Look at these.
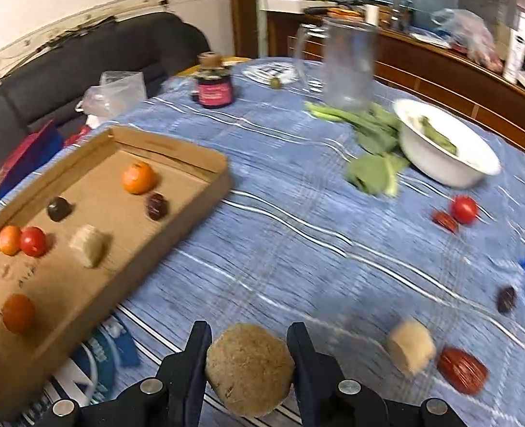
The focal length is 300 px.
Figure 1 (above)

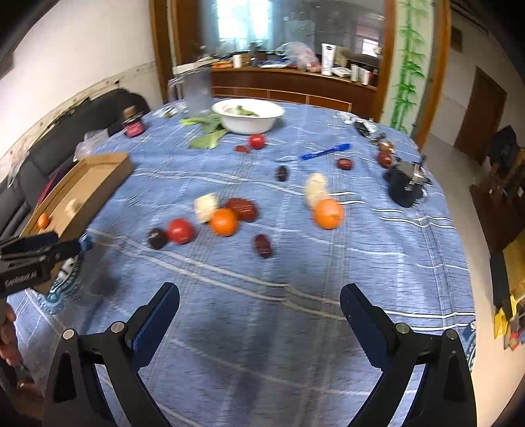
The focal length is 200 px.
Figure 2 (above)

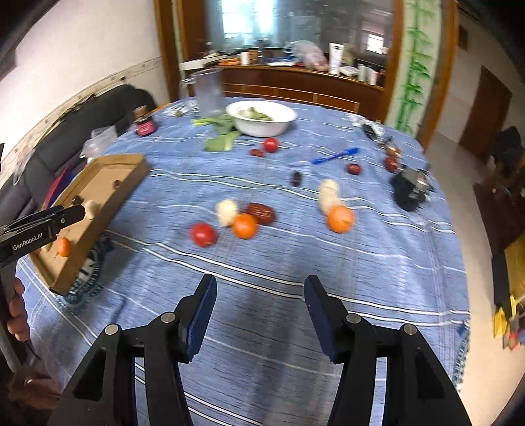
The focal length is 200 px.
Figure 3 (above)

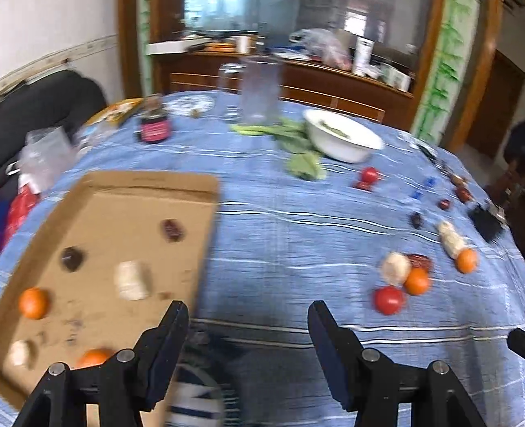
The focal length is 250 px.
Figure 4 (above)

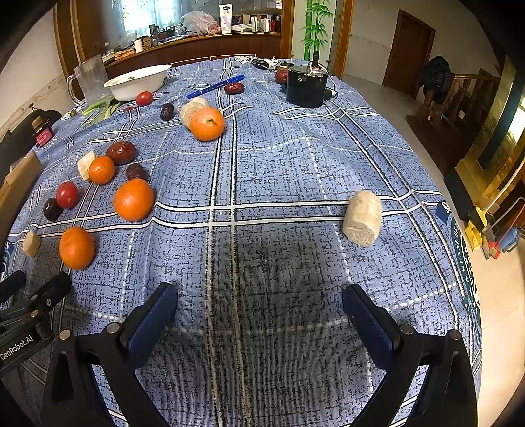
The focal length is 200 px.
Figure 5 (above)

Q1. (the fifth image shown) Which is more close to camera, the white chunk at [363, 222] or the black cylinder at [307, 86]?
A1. white chunk

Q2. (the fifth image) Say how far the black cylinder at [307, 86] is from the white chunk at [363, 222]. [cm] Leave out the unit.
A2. 21

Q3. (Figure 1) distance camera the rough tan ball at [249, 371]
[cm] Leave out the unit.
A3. 8

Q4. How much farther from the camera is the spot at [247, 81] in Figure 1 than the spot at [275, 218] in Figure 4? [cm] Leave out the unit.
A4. 22

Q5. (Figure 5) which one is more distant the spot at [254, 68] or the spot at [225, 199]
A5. spot at [254, 68]

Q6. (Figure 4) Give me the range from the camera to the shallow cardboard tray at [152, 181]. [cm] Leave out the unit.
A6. 30

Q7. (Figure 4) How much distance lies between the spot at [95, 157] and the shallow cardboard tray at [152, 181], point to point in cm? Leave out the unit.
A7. 18

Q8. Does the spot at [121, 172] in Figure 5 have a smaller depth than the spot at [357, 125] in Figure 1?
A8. yes

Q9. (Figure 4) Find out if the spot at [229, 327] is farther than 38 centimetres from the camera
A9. no

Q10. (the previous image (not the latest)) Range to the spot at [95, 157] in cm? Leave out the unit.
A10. 36

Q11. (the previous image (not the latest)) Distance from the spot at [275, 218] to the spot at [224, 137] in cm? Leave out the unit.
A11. 23

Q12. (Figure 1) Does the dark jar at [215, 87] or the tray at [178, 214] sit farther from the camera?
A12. dark jar

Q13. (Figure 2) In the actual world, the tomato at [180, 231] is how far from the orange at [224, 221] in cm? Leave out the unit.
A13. 5

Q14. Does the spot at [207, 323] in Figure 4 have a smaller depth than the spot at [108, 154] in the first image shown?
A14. yes

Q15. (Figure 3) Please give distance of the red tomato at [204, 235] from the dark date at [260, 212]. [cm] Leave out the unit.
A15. 8

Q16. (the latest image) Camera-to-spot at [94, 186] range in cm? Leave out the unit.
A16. 17

